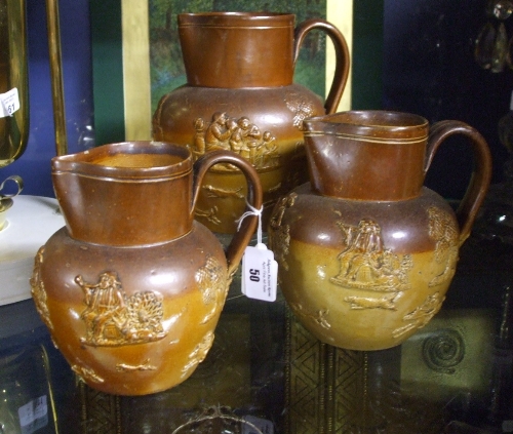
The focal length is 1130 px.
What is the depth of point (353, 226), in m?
0.786
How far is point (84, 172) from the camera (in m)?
0.726
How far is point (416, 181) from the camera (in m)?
0.812
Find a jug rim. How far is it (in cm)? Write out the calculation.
Location: (124, 171)
Endpoints: (51, 163), (191, 159)
Apparent size = √((191 - 51)² + (163 - 159)²) = 140 px
Actual size ≈ 9.2 cm
Depth = focal length · actual size / apparent size = 1130 · 9.2 / 140 = 74.3 cm
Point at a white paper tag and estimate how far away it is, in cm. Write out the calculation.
Location: (260, 273)
Endpoints: (257, 244), (264, 301)
Apparent size = √((264 - 257)² + (301 - 244)²) = 57 px
Actual size ≈ 4.2 cm
Depth = focal length · actual size / apparent size = 1130 · 4.2 / 57 = 83.3 cm
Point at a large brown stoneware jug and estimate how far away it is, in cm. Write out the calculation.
Location: (135, 265)
Endpoints: (119, 394), (150, 142)
Apparent size = √((150 - 119)² + (394 - 142)²) = 254 px
Actual size ≈ 16.7 cm
Depth = focal length · actual size / apparent size = 1130 · 16.7 / 254 = 74.3 cm
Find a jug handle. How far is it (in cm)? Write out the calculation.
Location: (477, 172)
Endpoints: (454, 120), (468, 236)
Apparent size = √((468 - 454)² + (236 - 120)²) = 117 px
Actual size ≈ 8.8 cm
Depth = focal length · actual size / apparent size = 1130 · 8.8 / 117 = 85.0 cm
